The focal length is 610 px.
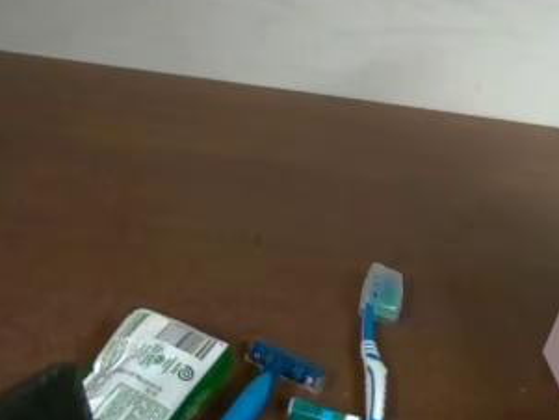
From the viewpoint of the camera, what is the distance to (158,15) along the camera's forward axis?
604mm

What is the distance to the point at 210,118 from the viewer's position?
555 mm

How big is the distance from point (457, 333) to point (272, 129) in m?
0.271

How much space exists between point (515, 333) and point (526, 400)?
0.050 meters

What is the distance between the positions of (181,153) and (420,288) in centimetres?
22.7

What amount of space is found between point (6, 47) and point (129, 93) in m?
0.159

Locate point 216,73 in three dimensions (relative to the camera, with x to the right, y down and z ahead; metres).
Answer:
(-0.062, -0.139, 0.629)

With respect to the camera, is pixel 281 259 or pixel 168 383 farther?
pixel 281 259

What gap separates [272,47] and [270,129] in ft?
0.349

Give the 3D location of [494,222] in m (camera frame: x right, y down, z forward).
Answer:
(0.166, 0.010, 0.447)

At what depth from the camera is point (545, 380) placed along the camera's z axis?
319mm

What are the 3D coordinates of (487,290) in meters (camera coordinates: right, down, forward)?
(0.135, 0.053, 0.379)

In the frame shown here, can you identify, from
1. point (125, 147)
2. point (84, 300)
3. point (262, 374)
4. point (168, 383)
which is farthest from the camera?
point (125, 147)

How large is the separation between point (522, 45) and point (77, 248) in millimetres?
441

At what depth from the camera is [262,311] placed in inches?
13.94

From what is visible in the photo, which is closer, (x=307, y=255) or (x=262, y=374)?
(x=262, y=374)

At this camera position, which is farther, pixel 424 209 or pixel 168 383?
pixel 424 209

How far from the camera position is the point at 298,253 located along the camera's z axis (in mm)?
400

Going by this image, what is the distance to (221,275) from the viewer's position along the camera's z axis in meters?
0.379

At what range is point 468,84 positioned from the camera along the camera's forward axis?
0.596 m

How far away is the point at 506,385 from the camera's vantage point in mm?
315

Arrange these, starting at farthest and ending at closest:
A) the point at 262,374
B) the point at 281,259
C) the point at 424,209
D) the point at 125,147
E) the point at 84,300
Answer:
the point at 125,147
the point at 424,209
the point at 281,259
the point at 84,300
the point at 262,374

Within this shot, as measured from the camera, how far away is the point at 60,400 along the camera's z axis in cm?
9.6
